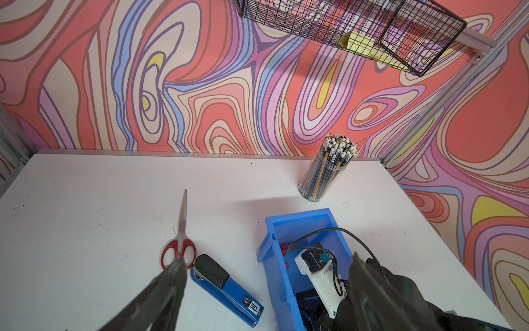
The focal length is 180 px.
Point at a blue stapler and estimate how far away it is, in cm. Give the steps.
Pixel: (210, 275)
Edges: (194, 263), (260, 315)
Size in pixels = sqrt((260 - 194)**2 + (315 - 263)**2) = 84 px
Actual size ~ 14.2 cm
Depth = focal length * actual size / size in pixels = 180 * 14.2 / 84 = 30.4 cm
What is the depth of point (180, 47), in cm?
39.2
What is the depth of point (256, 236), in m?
0.444
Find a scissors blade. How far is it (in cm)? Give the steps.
Pixel: (184, 199)
Edges: (181, 232), (186, 189)
Size in pixels = sqrt((186 - 181)**2 + (232 - 189)**2) = 43 px
Actual size ~ 10.2 cm
Depth = focal length * actual size / size in pixels = 180 * 10.2 / 43 = 42.7 cm
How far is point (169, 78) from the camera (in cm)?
42.7
